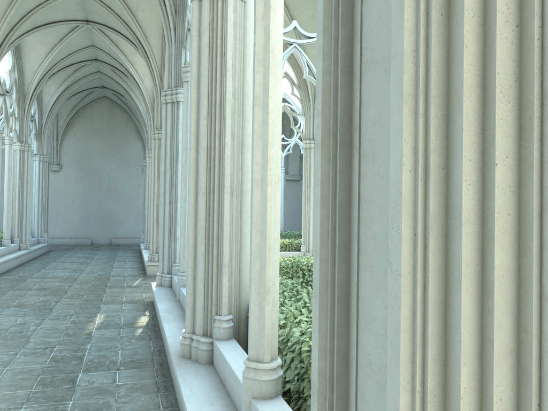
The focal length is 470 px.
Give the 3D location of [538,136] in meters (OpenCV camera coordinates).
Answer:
(0.46, -0.12, 0.82)

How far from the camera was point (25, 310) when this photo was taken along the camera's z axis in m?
8.24

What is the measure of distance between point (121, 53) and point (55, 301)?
33.3 feet

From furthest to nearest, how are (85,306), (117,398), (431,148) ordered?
(85,306) → (117,398) → (431,148)

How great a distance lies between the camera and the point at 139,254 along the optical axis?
19.5 metres

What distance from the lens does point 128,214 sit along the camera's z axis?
25327 millimetres

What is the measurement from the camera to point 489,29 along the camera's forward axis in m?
0.85

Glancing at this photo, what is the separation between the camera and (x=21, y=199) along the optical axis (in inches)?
648

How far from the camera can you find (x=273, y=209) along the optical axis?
120 inches

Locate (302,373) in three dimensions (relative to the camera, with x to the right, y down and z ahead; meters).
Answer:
(0.20, 1.18, 3.33)

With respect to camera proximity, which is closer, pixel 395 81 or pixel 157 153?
pixel 395 81

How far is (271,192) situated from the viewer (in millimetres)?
3028

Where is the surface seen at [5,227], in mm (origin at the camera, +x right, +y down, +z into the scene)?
(-8446, 699, 14935)

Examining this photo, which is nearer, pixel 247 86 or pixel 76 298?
pixel 247 86

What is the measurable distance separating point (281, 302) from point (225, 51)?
252 centimetres

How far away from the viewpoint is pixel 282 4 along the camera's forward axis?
3140 millimetres

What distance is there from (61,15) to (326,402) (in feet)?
50.8

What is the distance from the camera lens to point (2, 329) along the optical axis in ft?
22.7

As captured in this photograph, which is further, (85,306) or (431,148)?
(85,306)

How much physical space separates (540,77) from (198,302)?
13.2ft

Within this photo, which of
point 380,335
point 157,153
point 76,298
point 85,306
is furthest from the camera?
point 157,153

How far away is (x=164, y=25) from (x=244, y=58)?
17.0ft

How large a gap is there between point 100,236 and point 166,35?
18.0 meters
